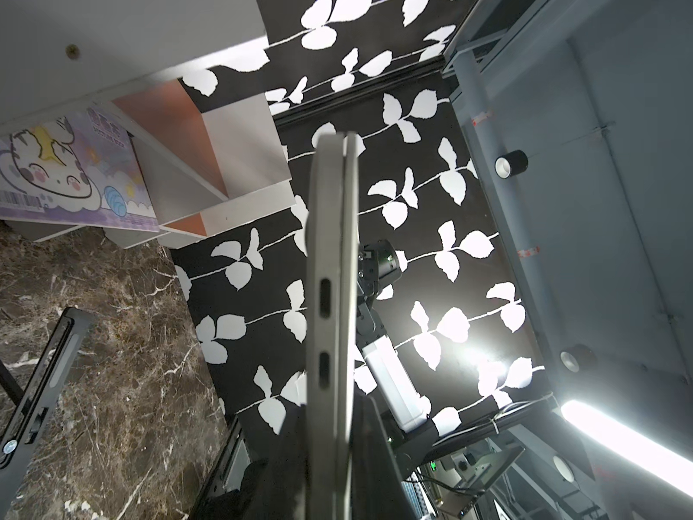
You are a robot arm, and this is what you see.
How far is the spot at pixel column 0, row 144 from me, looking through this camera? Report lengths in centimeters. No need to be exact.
21 centimeters

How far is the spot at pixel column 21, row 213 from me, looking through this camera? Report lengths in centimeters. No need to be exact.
21 centimeters

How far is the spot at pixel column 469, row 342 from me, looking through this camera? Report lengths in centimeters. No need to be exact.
94 centimeters

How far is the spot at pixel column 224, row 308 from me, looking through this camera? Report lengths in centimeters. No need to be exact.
84 centimeters

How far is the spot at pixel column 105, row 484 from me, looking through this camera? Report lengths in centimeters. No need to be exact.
35 centimeters

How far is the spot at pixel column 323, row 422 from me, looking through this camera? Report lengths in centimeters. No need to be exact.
7 centimeters

